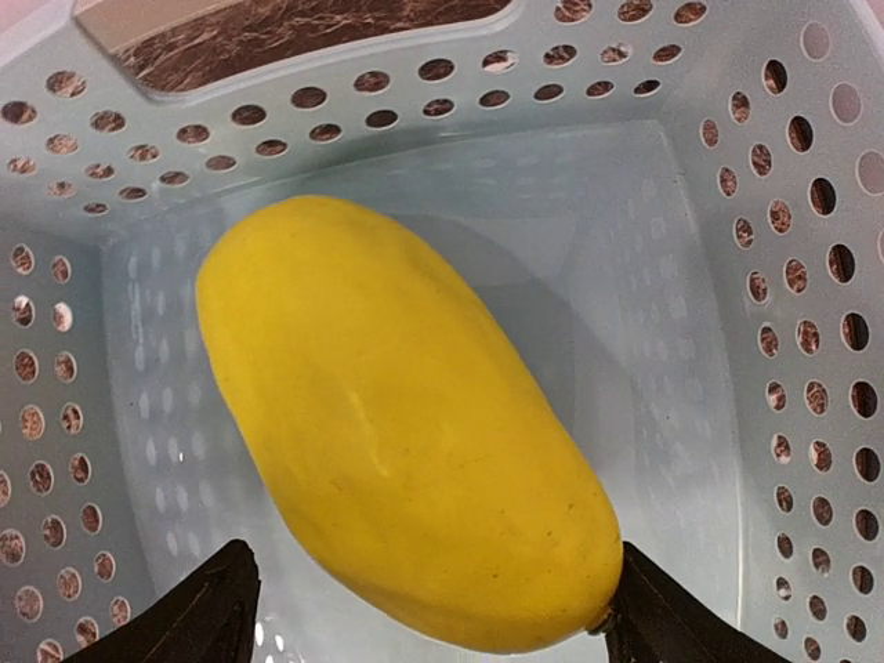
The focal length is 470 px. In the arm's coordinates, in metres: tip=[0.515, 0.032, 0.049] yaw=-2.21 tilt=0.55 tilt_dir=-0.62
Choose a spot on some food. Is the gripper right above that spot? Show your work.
Food: pixel (421, 468)
Going straight down, the gripper lands at: (430, 572)
Gap right in the picture ~ -0.001 m
Gap up in the picture ~ 0.028 m
Picture right, in the arm's axes = (cos(yaw), sin(yaw)) = (cos(-2.21), sin(-2.21)) = (-0.597, -0.803)
Picture up, in the arm's axes = (-sin(yaw), cos(yaw)) = (0.803, -0.597)
Move = gap right * picture right + gap up * picture up = -0.001 * (-0.597, -0.803) + 0.028 * (0.803, -0.597) = (0.023, -0.016) m
New position = tip + move = (0.515, 0.032) + (0.023, -0.016) = (0.538, 0.016) m
Distance to move = sqrt(0.023**2 + (-0.016)**2) = 0.028 m
Lined up (within 0.02 m)? 0.028 >= 0.02, so no
